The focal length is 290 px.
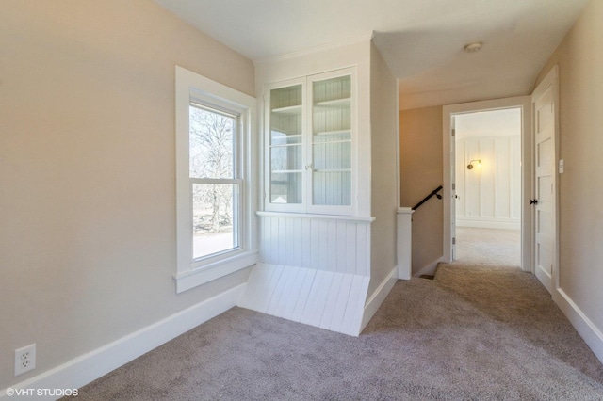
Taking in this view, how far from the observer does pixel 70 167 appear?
1527mm

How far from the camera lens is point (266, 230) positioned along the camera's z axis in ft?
9.29

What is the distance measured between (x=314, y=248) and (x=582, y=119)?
2.21 meters

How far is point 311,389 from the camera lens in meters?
1.55

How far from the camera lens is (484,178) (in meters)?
7.63

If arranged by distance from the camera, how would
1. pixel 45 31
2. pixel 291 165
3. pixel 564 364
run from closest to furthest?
1. pixel 45 31
2. pixel 564 364
3. pixel 291 165

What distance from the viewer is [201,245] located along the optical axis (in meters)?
2.34

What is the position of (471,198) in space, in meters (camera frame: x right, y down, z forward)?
(4.59, -0.06, 7.79)

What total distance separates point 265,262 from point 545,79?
3.30 m

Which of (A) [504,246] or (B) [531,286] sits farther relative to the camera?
(A) [504,246]

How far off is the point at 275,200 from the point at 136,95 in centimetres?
144

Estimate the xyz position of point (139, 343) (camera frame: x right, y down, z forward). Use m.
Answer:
(-1.04, 0.92, 1.85)

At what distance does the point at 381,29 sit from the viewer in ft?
7.41

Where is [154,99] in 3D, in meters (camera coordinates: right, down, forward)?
(-0.99, -0.68, 1.93)

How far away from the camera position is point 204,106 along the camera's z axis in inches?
93.7

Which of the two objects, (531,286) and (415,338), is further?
(531,286)

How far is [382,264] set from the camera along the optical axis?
279 cm

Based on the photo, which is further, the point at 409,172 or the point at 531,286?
the point at 409,172

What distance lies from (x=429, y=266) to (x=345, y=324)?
2494mm

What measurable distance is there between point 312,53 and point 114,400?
2.76m

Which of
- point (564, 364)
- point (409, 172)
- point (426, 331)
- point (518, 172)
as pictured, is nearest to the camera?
point (564, 364)

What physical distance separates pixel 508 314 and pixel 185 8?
3.42 m

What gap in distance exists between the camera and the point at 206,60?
91.0 inches
